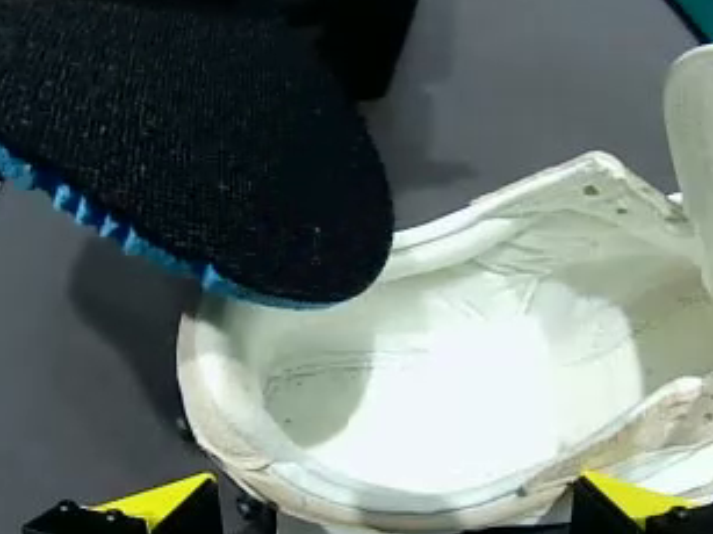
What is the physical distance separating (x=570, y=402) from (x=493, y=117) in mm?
188

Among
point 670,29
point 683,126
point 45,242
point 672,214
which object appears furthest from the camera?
point 670,29

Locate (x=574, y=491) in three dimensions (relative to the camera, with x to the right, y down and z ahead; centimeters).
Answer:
(5.2, 5.4, 10.1)

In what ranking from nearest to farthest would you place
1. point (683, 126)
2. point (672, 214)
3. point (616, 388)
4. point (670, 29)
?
point (683, 126)
point (672, 214)
point (616, 388)
point (670, 29)

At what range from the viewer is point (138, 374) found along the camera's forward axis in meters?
0.222

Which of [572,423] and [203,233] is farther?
[572,423]

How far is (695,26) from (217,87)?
1.644 ft

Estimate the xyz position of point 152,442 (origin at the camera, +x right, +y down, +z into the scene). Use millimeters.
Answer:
(-96, 78, 203)

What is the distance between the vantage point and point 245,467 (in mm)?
102

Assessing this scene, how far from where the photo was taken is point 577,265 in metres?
0.155

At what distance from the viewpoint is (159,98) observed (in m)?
0.071

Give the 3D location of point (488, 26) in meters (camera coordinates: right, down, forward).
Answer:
(0.103, -0.197, 0.357)

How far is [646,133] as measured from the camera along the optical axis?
0.925 feet

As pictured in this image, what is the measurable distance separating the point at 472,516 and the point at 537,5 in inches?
16.67

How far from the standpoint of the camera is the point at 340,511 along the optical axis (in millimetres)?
105

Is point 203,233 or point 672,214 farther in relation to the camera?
point 672,214

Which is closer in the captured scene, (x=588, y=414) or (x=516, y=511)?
(x=516, y=511)

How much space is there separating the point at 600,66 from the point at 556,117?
86mm

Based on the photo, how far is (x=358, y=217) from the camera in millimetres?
103

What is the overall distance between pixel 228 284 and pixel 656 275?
0.149m

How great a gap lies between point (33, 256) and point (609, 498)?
328mm

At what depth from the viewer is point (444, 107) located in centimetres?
30.2

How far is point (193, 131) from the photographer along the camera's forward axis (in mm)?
74
